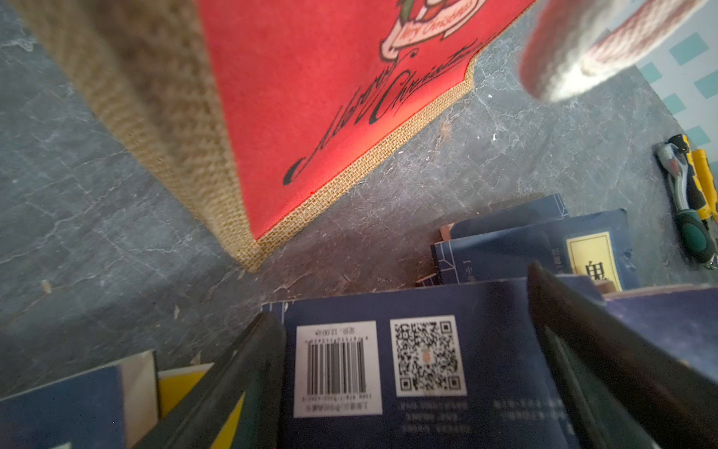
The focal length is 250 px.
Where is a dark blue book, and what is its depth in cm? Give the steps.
Position in the image: (579, 245)
Endpoints: (441, 280), (630, 248)
Size in pixels = sqrt((630 - 441)**2 + (280 - 248)**2) = 192 px
Physical size ~ 11.5 cm
Depth = focal length * physical size / size in pixels = 250 * 11.5 / 192 = 15.0 cm
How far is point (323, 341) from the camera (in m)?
0.09
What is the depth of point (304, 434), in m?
0.09
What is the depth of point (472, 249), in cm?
15.9
